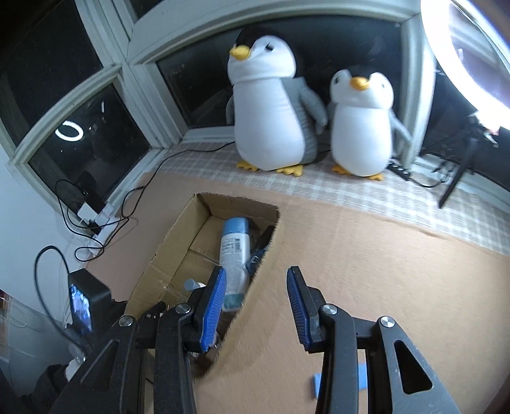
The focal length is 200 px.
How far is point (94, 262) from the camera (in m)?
0.404
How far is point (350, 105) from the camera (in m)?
0.250
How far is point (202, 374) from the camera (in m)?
0.210
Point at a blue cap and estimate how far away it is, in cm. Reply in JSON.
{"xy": [238, 224], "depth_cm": 30.4}
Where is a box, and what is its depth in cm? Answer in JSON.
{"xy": [188, 252], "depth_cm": 34.2}
